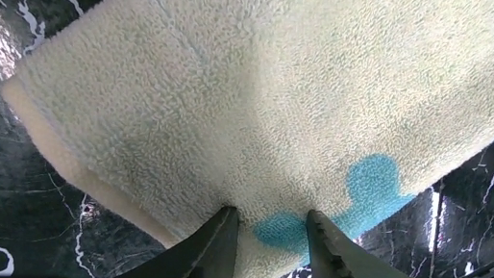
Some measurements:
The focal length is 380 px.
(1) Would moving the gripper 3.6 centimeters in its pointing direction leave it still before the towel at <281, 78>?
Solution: No
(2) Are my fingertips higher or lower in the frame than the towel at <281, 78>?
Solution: Lower
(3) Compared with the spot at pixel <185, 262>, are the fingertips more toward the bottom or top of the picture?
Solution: Top
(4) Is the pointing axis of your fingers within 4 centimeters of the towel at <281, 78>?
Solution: No
